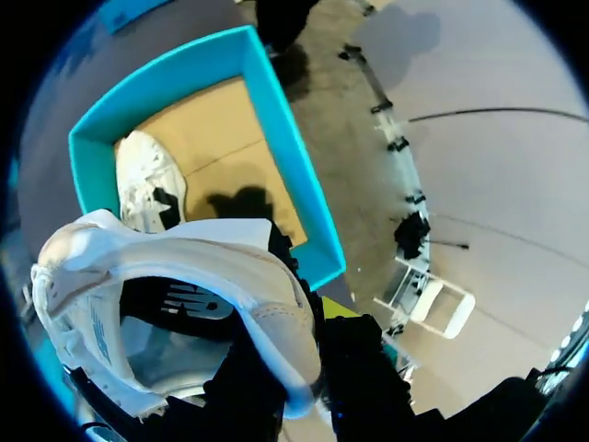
### For the point at column 411, row 295 and the shoebox located at column 285, row 157, whose distance to the camera is larger? Answer in a sentence.
The farther one is the point at column 411, row 295.

### How far away from the viewer does the point at column 432, row 108 sit in centimetres? Tell me briefly.
85.4 centimeters or so.

### At what distance from the camera does the point at column 276, row 132 appear in centimetres? Answer in a sentence.
It's 24.7 centimeters away.

### How far does the camera sit from the point at column 236, row 285 in centimetres? Tell me briefly.
Roughly 7.5 centimeters.

### Roughly how far is the point at column 433, row 338 from the shoebox located at column 285, row 157 in the actual scene in centimetres? Answer in a sentence.
My estimate is 209.9 centimeters.

### I want to know how far the point at column 236, row 285 is from the point at column 276, row 132. (Unit: centimetres) Answer in a sentence.
The distance is about 23.4 centimeters.

